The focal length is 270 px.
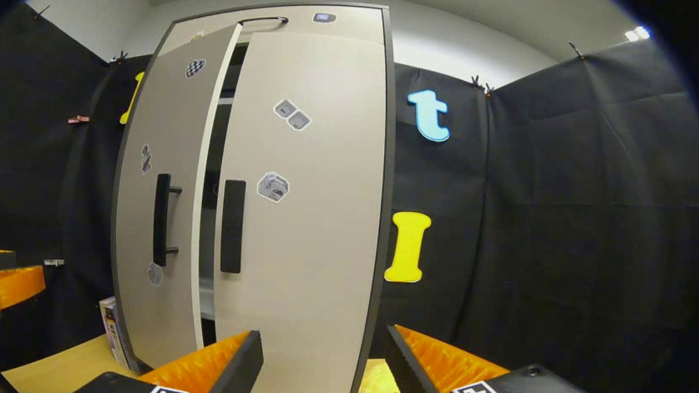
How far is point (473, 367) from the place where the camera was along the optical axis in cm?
8.2

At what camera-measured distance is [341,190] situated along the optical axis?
0.422 m

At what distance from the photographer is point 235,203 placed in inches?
15.19

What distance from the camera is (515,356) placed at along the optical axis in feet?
2.324

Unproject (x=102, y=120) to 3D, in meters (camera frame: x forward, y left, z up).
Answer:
(0.735, 1.044, 0.410)

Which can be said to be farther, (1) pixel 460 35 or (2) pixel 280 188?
(1) pixel 460 35

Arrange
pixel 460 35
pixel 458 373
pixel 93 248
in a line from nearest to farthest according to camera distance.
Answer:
pixel 458 373
pixel 93 248
pixel 460 35

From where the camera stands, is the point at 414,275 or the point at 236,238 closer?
the point at 236,238

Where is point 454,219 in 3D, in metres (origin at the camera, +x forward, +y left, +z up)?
(1.105, -0.465, -0.109)

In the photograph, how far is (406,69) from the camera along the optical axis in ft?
3.718

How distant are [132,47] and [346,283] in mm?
1600

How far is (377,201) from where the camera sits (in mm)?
430

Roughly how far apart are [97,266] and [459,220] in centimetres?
161.8

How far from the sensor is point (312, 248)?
0.412 meters

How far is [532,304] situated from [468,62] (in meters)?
1.389

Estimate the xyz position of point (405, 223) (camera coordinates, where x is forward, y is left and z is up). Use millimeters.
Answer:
(1083, -233, -123)

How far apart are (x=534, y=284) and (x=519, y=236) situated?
0.230 meters

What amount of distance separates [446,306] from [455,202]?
54.2cm

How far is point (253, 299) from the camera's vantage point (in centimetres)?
39.3

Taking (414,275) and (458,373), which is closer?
(458,373)

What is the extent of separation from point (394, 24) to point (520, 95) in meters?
0.846

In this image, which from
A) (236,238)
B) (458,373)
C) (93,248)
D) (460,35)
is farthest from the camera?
(460,35)

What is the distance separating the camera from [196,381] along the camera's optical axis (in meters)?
0.070
